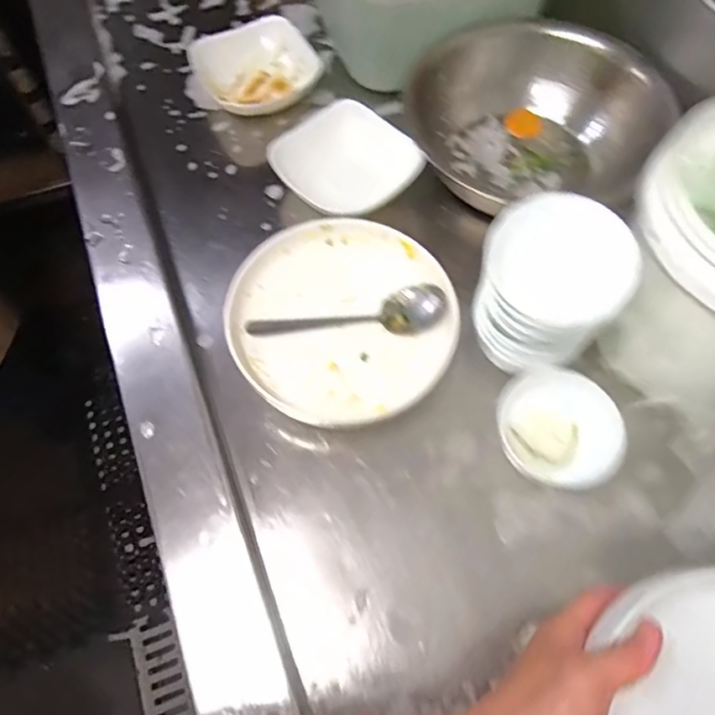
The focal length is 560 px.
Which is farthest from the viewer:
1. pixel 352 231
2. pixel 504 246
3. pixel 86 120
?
pixel 86 120

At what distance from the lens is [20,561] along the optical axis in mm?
1283

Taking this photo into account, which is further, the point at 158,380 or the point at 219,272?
the point at 219,272

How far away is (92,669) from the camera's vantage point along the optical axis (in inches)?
49.06

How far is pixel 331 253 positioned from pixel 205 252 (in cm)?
15.2

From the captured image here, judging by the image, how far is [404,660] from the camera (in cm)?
45.6

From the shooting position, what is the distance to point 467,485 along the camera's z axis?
514mm

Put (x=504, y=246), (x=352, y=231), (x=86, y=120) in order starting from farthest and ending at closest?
(x=86, y=120) → (x=352, y=231) → (x=504, y=246)

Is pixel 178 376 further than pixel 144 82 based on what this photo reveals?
No

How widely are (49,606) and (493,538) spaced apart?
1.122 meters

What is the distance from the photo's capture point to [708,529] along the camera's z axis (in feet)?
1.642

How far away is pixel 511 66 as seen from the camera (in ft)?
2.229

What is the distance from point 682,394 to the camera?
53.3cm

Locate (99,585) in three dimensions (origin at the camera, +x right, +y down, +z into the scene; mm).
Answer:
(-584, 516, 1261)

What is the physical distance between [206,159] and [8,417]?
1.098 metres

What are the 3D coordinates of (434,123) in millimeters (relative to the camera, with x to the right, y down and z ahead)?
(95, -288, 686)

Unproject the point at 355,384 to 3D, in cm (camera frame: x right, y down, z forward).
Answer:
(-0.2, 2.7, 55.3)

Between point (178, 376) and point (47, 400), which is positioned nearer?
point (178, 376)

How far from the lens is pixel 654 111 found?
611mm

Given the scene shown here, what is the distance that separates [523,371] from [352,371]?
0.166 m

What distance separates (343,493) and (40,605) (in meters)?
1.042

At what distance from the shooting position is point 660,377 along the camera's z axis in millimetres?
539

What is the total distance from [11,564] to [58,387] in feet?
1.439
